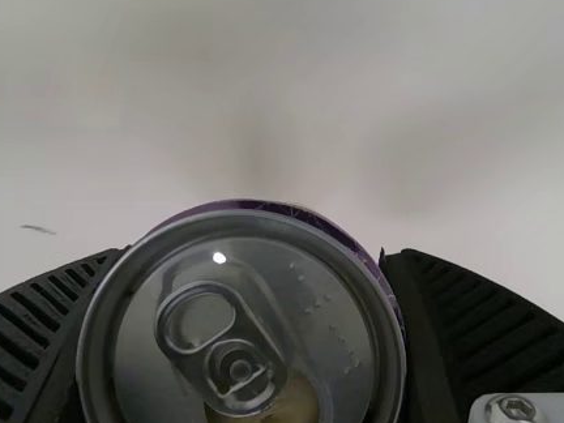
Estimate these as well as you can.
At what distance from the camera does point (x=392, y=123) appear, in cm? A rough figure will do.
Estimated at 33 centimeters.
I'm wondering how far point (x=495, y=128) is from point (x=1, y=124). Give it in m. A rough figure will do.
Somewhere around 0.32 meters.
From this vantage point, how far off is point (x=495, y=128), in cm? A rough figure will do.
Close to 32 centimeters.
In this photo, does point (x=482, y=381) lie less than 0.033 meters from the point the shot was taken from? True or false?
false
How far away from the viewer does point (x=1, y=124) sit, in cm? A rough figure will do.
Maybe 35 centimeters.
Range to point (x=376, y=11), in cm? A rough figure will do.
Point (x=376, y=11) sits about 34 centimeters away.
